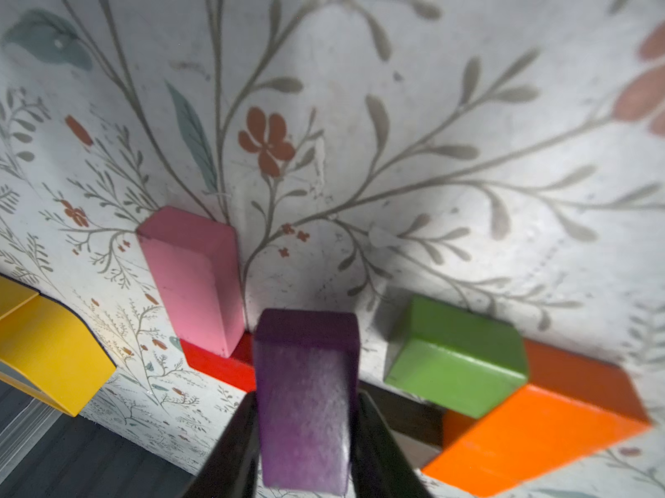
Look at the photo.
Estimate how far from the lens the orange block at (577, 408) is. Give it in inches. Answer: Roughly 2.9 in.
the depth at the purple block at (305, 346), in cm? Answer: About 7.5 cm from the camera.
